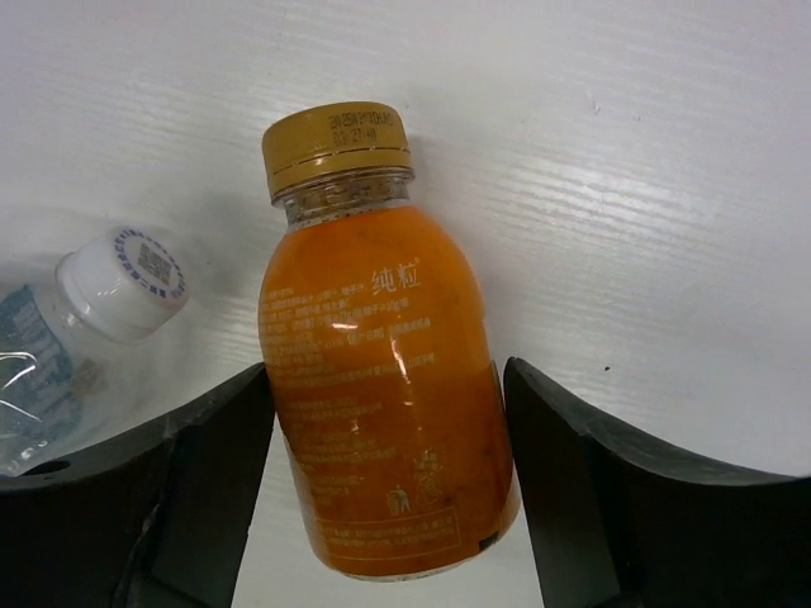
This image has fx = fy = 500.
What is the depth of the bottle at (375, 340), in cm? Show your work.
Physical size ≈ 10.8 cm
Edges: (333, 106), (418, 575)
Size in pixels = √((418 − 333)² + (575 − 106)²) = 477 px
Depth = focal length × physical size / size in pixels = 500 × 10.8 / 477 = 11.3 cm
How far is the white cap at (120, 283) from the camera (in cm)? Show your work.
Physical size ≈ 3.2 cm
Edges: (81, 317), (164, 248)
Size in pixels = √((164 − 81)² + (317 − 248)²) = 108 px
Depth = focal length × physical size / size in pixels = 500 × 3.2 / 108 = 14.8 cm
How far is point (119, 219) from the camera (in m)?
0.177
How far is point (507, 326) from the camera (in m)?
0.175
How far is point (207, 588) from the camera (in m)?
0.098
